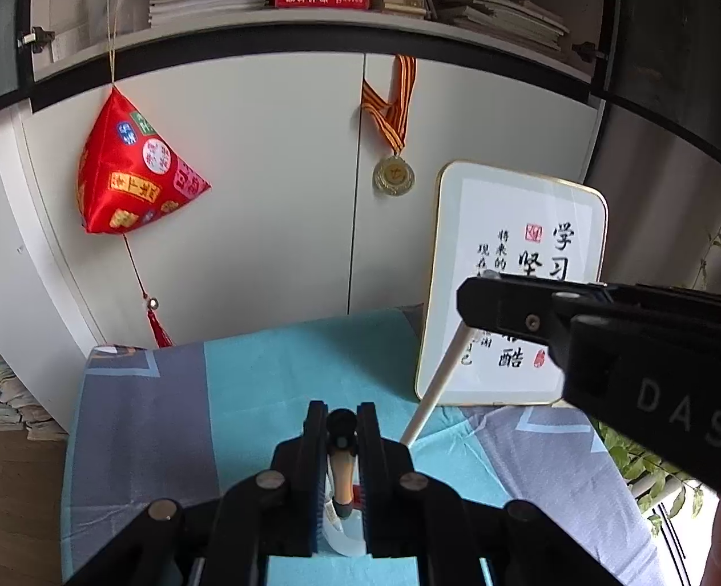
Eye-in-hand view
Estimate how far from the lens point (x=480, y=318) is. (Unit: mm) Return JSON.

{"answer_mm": 118}

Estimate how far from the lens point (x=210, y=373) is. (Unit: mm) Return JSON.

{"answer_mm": 356}

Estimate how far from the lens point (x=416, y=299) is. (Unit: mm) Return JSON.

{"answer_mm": 760}

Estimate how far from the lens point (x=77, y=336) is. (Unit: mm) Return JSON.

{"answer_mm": 492}

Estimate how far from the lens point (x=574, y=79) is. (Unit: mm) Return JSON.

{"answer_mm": 522}

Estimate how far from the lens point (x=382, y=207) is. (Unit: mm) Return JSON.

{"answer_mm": 592}

